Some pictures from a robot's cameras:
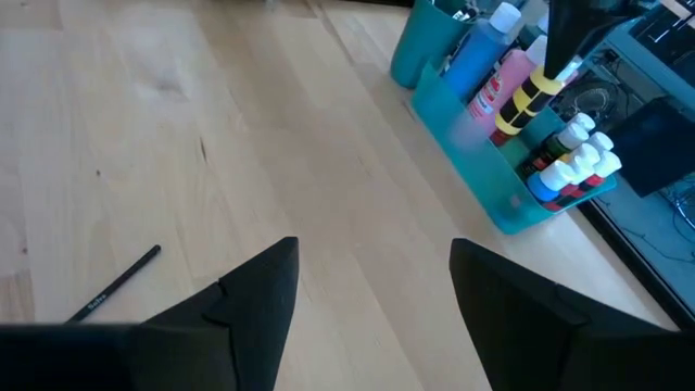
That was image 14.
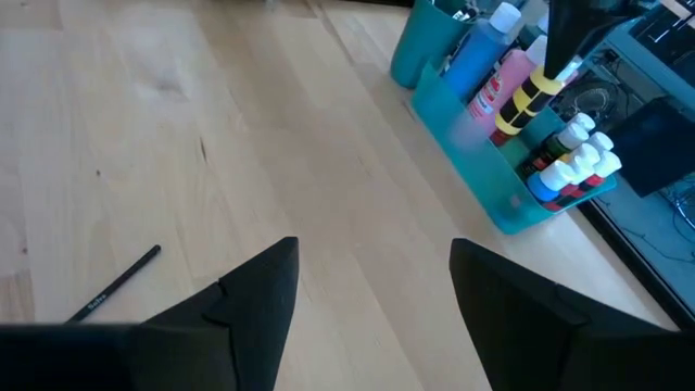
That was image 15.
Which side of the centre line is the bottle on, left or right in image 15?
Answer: Right
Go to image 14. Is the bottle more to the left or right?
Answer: Right
